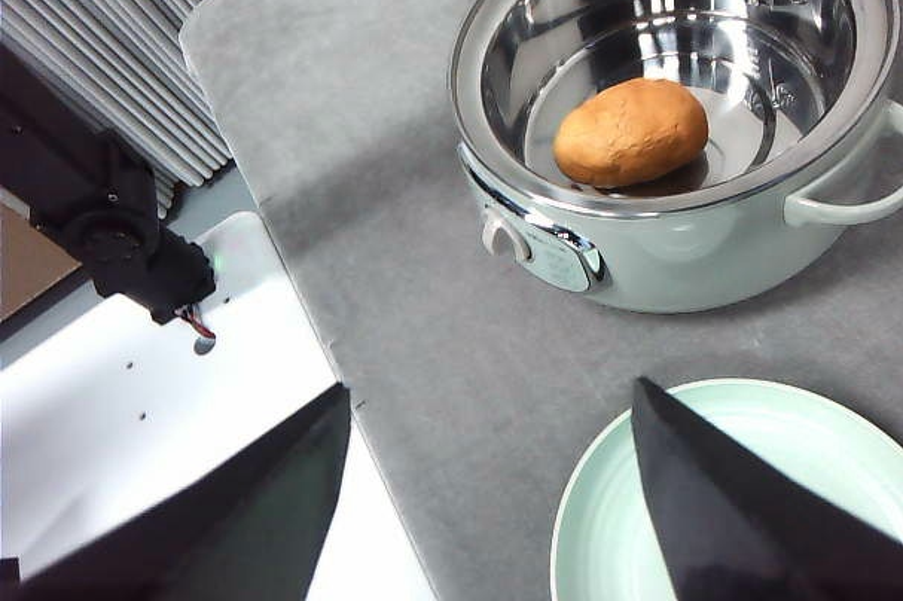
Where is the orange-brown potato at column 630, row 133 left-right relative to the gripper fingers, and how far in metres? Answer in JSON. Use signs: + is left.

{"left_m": -0.082}

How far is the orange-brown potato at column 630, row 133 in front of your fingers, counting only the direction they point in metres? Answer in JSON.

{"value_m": 0.282}

